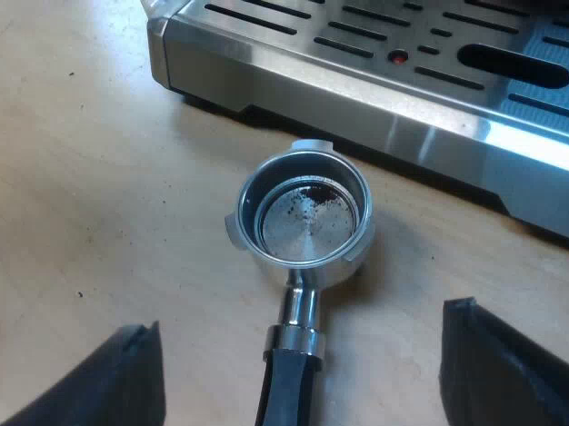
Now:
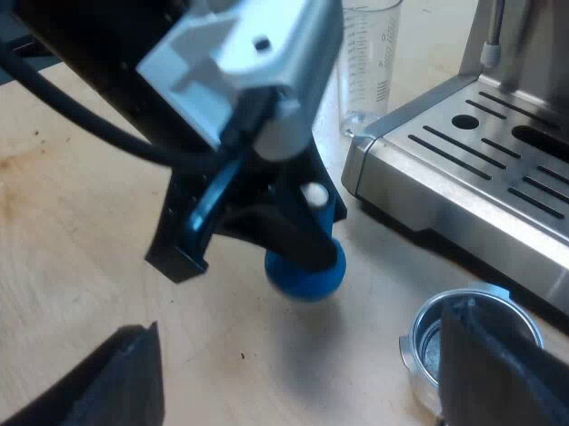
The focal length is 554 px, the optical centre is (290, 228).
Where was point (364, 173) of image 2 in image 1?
[169, 60]
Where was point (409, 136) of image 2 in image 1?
[206, 7]
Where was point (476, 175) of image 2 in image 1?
[282, 33]
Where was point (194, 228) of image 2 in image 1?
out of view
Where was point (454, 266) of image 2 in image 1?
[289, 139]
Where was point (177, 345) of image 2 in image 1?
[6, 304]
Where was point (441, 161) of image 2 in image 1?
[243, 26]
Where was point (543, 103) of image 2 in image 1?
out of view
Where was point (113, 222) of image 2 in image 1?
out of view
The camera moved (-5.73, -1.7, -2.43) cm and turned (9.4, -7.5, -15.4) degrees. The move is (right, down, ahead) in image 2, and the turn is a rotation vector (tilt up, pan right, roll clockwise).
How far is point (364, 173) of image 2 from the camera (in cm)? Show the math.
In image 1: (169, 60)
Lens distortion: small
With the camera's turn undone = (169, 60) rotated by (-9.4, 7.5, 15.4) degrees = (280, 141)
Disparity in x = 280 - 364 = -84 px
Pixels from centre = 280 - 290 = -10 px
Depth = (focal length * move right - pixels from centre * move ahead) / disparity = (554 * (-5.73) - (-10) * (-2.43)) / (-84) = (-3174.42 - 24.3) / (-84) = -3198.72 / (-84) = 38.1 cm
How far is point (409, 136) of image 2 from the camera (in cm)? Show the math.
In image 1: (206, 7)
Lens distortion: small
With the camera's turn undone = (206, 7) rotated by (-9.4, 7.5, 15.4) degrees = (327, 103)
Disparity in x = 327 - 409 = -82 px
Pixels from centre = 327 - 290 = 37 px
Depth = (focal length * move right - pixels from centre * move ahead) / disparity = (554 * (-5.73) - 37 * (-2.43)) / (-82) = (-3174.42 - (-89.91)) / (-82) = -3084.51 / (-82) = 37.6 cm
